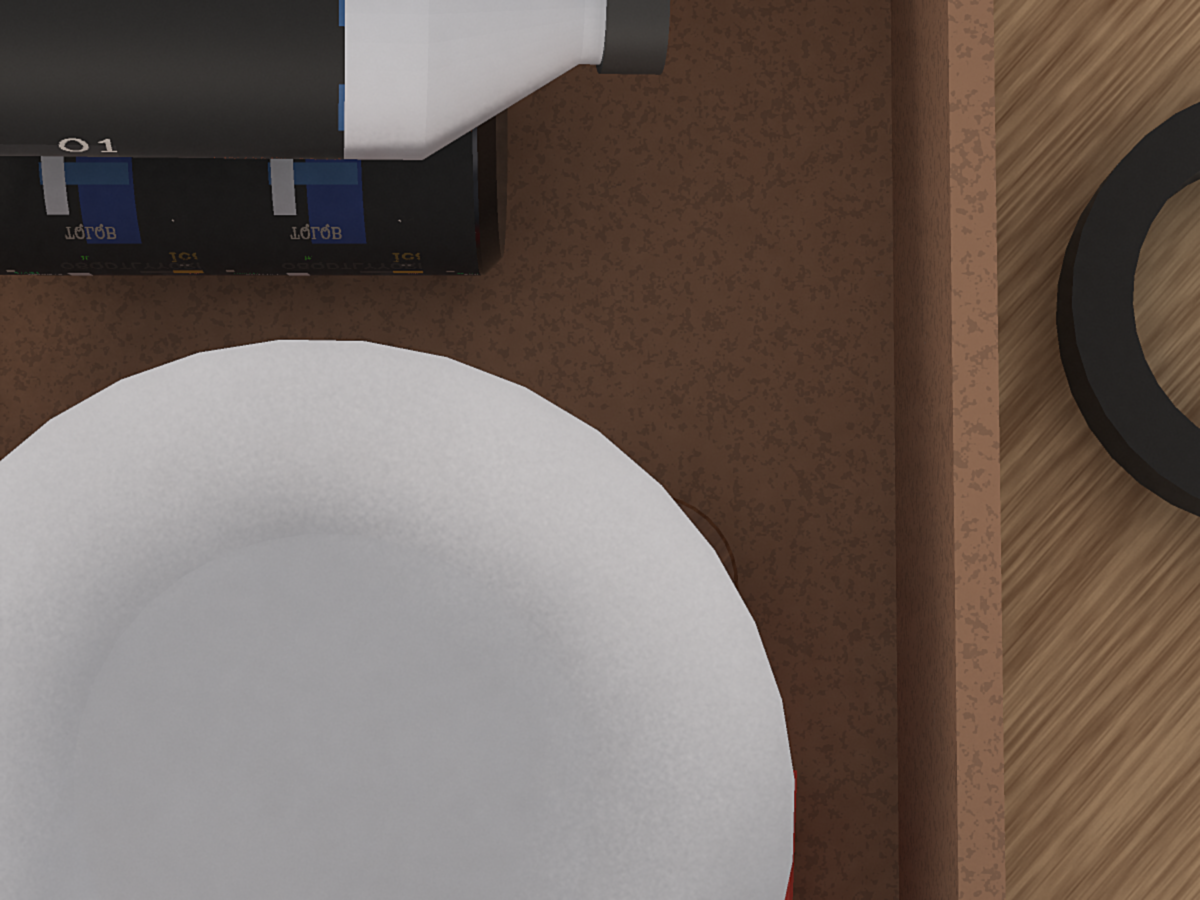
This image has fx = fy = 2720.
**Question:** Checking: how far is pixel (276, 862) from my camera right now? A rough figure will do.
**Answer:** 567 mm

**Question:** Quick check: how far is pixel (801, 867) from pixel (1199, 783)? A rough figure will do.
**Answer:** 97 mm

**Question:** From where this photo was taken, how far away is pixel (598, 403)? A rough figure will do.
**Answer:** 658 mm

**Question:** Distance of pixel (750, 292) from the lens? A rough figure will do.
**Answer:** 661 mm

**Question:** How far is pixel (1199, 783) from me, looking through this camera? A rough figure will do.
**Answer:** 650 mm

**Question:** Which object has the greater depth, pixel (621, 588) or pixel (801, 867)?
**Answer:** pixel (801, 867)

